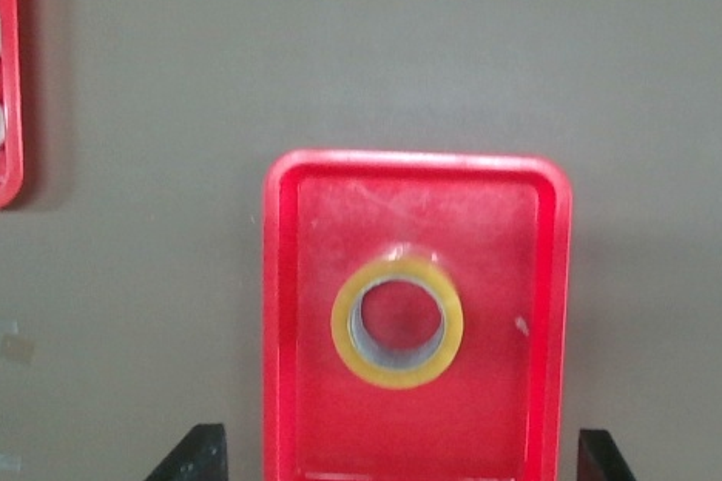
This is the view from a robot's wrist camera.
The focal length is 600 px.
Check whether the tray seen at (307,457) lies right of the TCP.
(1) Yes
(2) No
2
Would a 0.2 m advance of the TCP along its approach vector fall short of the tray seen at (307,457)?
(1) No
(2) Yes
2
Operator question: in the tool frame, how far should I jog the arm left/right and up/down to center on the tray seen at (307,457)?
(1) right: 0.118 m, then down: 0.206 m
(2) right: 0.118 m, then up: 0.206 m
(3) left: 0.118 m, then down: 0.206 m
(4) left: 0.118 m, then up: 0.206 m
3
